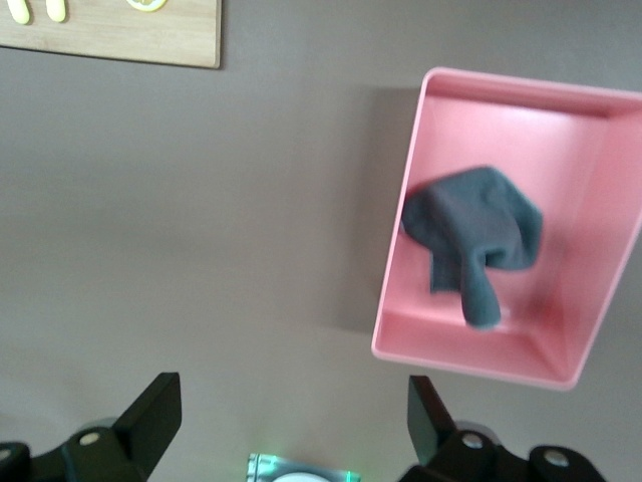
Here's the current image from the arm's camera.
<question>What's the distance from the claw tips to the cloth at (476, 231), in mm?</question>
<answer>338 mm.</answer>
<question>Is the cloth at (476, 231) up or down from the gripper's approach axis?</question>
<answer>Up.</answer>
